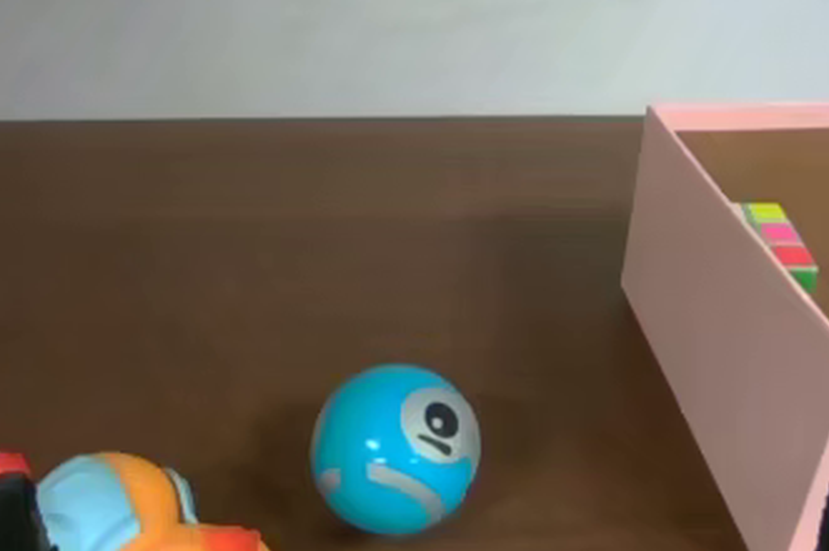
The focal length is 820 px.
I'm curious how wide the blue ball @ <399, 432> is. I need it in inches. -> I'd estimate 2.2 in.
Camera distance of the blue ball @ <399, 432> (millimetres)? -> About 261 mm.
